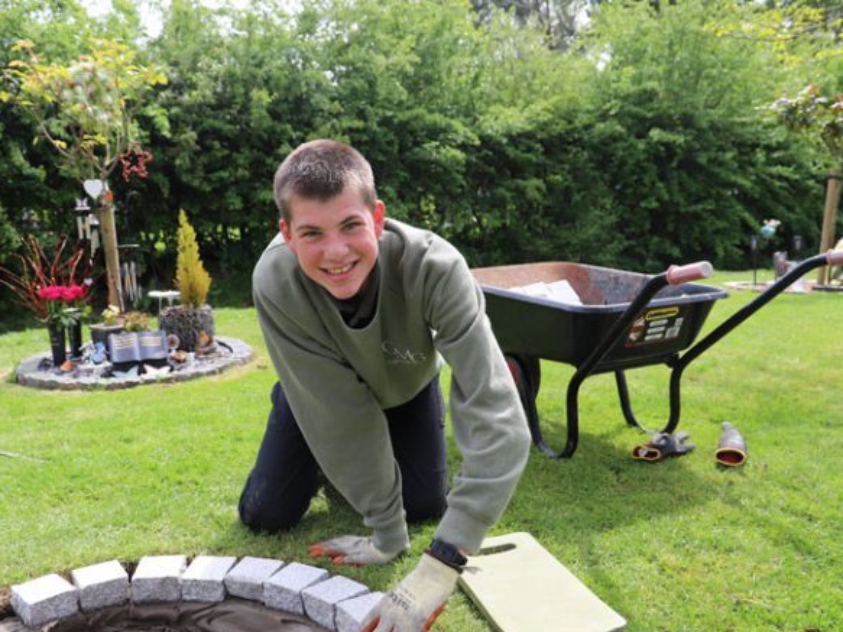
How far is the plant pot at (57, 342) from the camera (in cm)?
525.4
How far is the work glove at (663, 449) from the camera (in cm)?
329.5
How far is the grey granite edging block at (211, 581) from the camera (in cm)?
220.5
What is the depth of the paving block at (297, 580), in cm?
216.8
